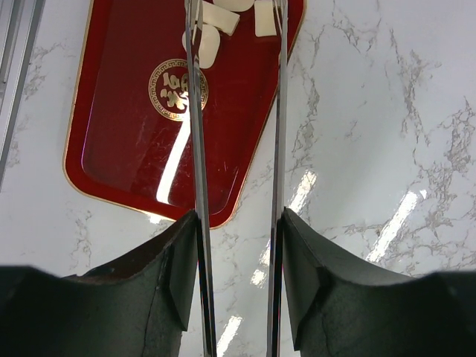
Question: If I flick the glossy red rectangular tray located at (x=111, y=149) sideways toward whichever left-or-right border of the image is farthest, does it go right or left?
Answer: right

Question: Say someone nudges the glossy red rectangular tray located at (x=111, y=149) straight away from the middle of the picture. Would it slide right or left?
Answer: left

